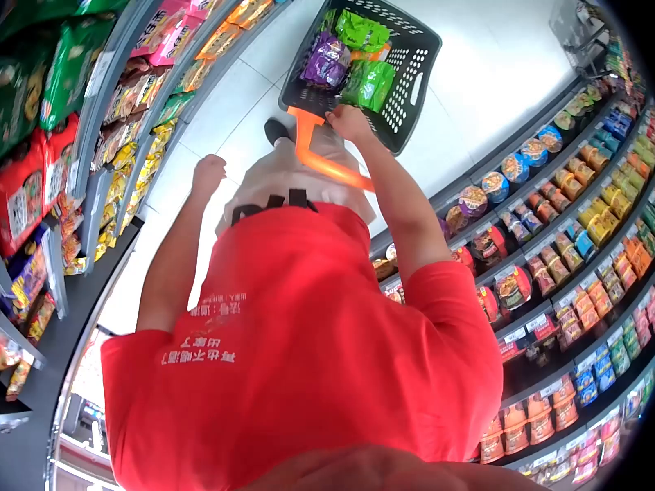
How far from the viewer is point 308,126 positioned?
0.564m

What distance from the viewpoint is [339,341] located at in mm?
217

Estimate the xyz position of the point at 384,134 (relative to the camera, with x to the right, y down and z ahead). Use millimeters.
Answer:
(191, -350, 740)

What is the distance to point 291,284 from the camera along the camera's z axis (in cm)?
29.0

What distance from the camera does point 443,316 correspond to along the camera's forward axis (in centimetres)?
23.9

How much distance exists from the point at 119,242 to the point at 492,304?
2.140 metres

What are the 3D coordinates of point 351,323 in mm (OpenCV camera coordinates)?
(24, 75, 235)

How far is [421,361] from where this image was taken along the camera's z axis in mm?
198

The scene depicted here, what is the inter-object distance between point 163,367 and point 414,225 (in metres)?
0.379

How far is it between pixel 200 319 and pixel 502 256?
4.420 feet

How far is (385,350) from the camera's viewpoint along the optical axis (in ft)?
0.685

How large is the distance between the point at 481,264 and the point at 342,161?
128.9 centimetres

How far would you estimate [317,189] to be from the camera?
0.567 meters

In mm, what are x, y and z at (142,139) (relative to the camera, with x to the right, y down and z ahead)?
(-672, -403, 688)

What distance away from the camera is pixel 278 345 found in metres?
0.213

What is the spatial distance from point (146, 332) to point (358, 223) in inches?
17.57

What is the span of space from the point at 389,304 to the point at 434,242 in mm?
146

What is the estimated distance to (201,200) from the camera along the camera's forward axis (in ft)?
1.440
